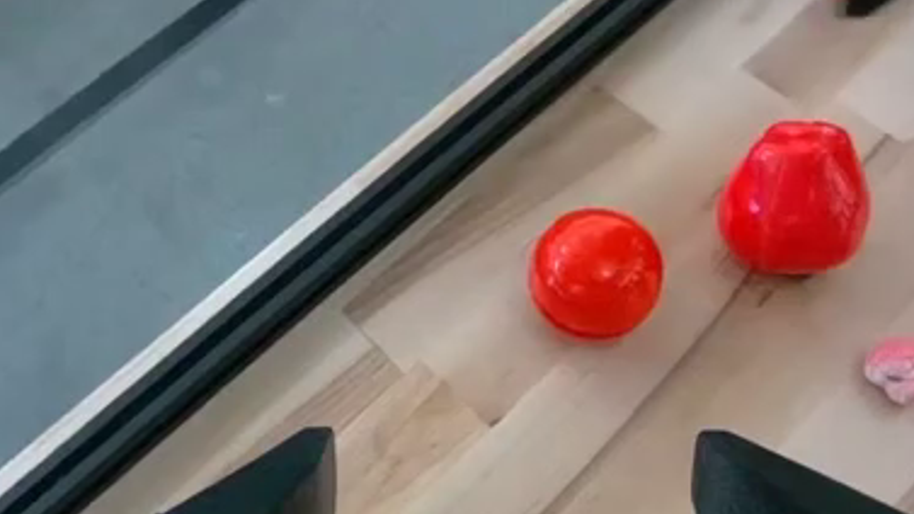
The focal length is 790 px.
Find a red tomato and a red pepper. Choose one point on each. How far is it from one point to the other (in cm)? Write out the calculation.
Red tomato: pixel (597, 267), depth ≈ 30.9 cm
Red pepper: pixel (796, 195), depth ≈ 30.3 cm
Difference across the image ≈ 8.1 cm
Depth difference = 30.9 − 30.3 = 0.6 cm
Straight-line distance = √(difference across the image² + depth difference²) = √(8.1² + 0.6²) = 8.1 cm
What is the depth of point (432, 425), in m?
0.33
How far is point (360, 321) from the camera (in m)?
0.35
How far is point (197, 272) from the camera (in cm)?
135.4
